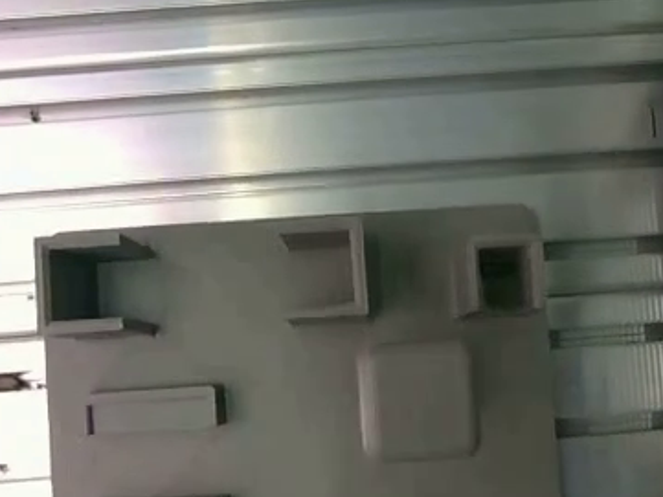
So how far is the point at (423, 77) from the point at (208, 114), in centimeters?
9.8 centimeters

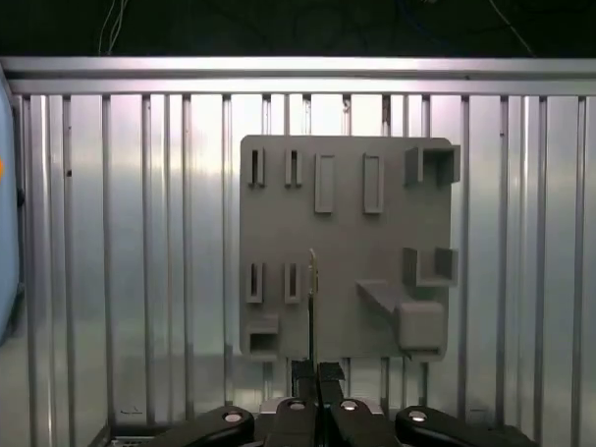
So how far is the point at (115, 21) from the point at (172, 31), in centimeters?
17.9 centimeters

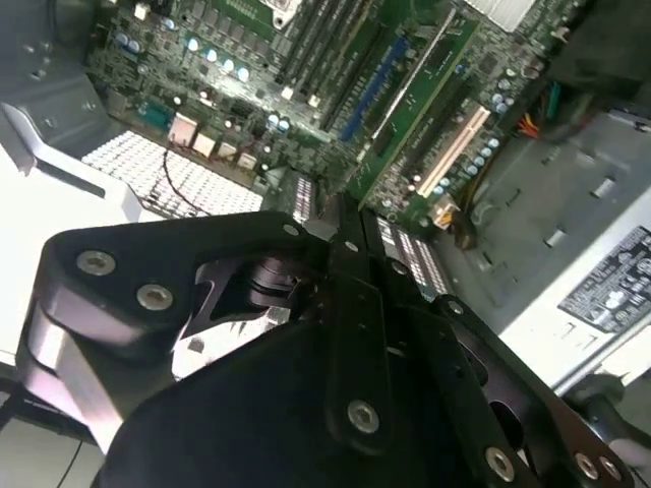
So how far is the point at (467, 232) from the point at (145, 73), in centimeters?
28.0 centimeters

